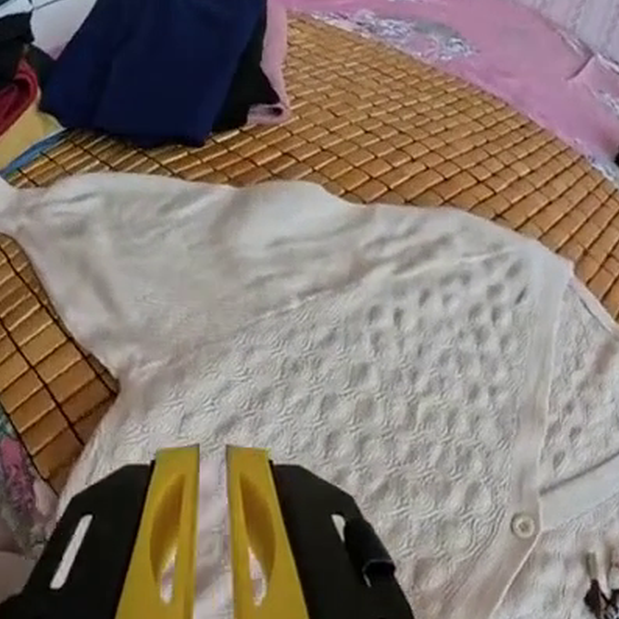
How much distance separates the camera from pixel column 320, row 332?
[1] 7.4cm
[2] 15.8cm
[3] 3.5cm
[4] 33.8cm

4

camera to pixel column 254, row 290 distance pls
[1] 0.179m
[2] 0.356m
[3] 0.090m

2

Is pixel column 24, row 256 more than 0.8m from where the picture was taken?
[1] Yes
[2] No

2

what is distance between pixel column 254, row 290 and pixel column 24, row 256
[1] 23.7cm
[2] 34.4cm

1

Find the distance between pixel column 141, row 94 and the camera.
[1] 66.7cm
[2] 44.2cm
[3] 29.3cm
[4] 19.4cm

2

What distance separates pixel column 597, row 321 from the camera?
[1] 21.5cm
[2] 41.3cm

2

